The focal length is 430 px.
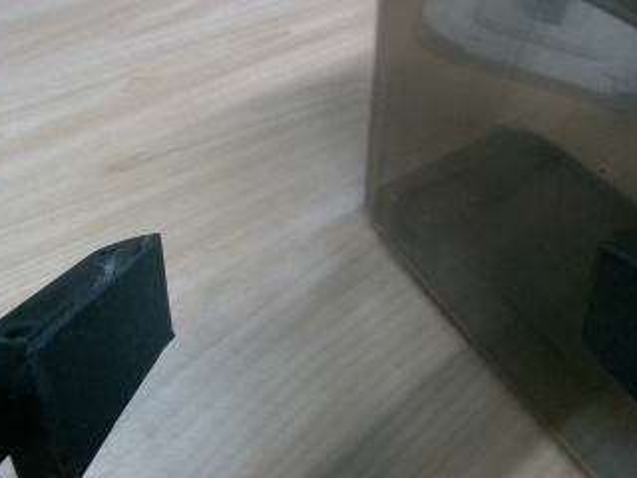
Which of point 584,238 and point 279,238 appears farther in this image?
point 279,238

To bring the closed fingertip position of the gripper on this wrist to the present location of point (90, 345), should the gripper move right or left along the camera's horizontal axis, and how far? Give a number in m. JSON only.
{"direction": "left", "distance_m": 0.050}

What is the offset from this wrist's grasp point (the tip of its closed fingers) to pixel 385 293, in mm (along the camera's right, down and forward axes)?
(13, 15, 61)

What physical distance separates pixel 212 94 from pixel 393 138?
131mm

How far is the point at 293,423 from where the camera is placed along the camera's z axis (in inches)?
5.68

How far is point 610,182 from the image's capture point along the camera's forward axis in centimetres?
8.2

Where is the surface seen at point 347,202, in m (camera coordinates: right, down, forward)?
(0.014, -0.017, 0.202)

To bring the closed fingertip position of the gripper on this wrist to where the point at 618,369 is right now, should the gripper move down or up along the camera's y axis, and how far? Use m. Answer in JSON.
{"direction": "down", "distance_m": 0.017}

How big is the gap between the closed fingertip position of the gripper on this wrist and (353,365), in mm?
58

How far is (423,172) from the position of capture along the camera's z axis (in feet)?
0.479

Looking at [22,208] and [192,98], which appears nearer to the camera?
[22,208]

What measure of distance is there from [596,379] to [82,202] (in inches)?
8.02

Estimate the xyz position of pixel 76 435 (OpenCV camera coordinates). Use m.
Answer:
(-0.036, 0.030, 0.066)

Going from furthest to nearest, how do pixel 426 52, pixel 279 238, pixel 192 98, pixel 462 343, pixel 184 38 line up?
pixel 184 38, pixel 192 98, pixel 279 238, pixel 462 343, pixel 426 52

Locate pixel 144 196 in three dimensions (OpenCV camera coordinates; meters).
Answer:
(-0.079, -0.020, 0.200)

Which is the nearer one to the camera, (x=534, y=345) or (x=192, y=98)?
(x=534, y=345)

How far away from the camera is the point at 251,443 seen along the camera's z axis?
14.1 cm

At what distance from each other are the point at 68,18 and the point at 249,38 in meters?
0.119

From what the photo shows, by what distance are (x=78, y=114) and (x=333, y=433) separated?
20.5 centimetres

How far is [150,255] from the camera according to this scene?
0.284 feet

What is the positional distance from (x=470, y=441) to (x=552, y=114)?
4.17 inches

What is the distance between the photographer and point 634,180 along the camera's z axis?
0.078 metres

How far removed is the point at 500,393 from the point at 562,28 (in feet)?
0.398

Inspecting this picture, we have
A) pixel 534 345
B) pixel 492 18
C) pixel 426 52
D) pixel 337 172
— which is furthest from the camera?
pixel 337 172

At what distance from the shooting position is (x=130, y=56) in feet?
0.865

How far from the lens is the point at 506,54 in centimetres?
9.0

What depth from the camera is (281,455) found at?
5.46 inches
